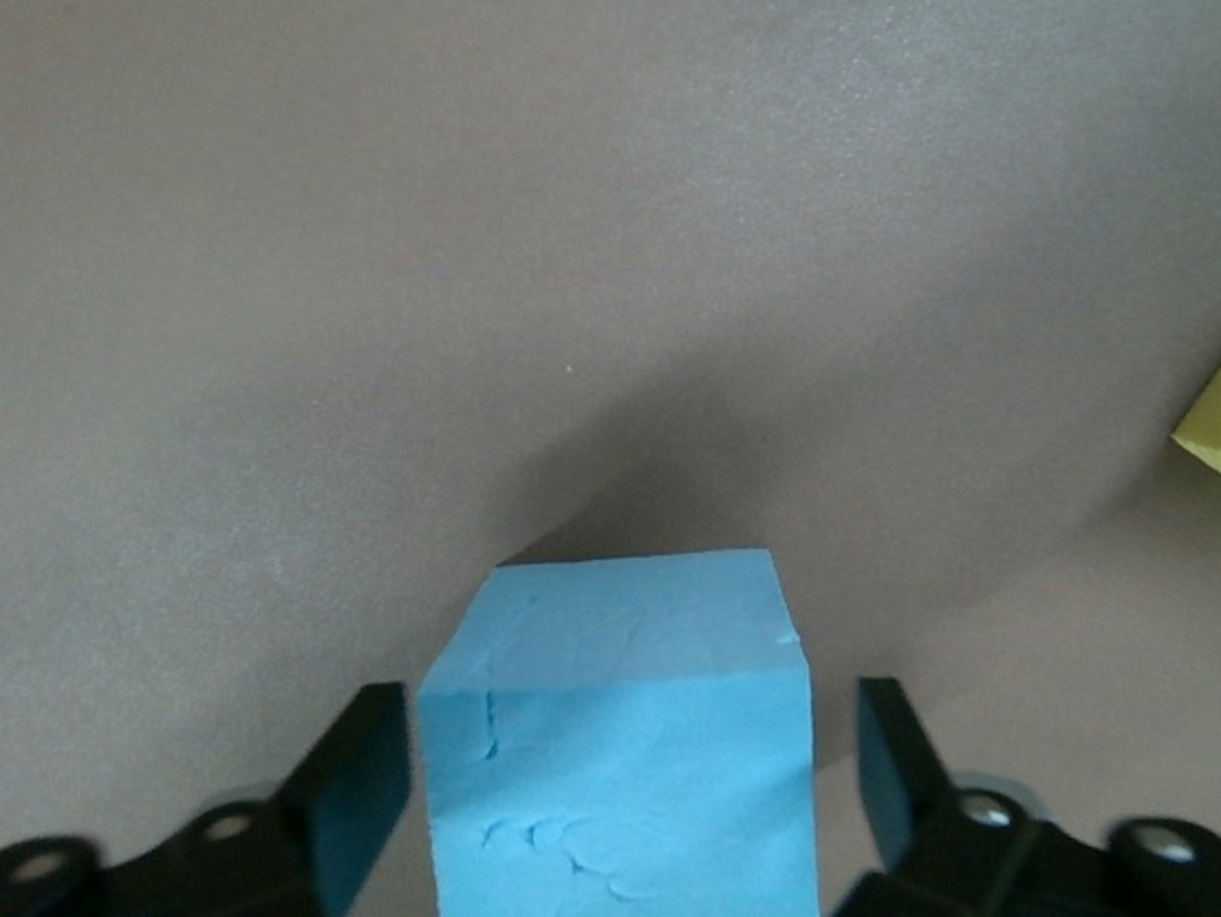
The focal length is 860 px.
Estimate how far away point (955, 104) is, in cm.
17.8
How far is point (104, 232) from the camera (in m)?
0.177
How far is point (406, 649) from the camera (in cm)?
18.9
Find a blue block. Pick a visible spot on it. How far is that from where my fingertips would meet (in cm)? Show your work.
Where the fingertips would meet: at (632, 702), depth ≈ 16.4 cm
Blue block: at (618, 706), depth ≈ 13.5 cm
Ahead = object depth - fingertip depth = 13.5 - 16.4 = -2.9 cm
Right of the fingertips ≈ 0.0 cm
Down from the fingertips ≈ -1.0 cm
Total distance = √(ahead² + right² + down²) = √((-2.9)² + 0.0² + (-1.0)²) = 3.1 cm
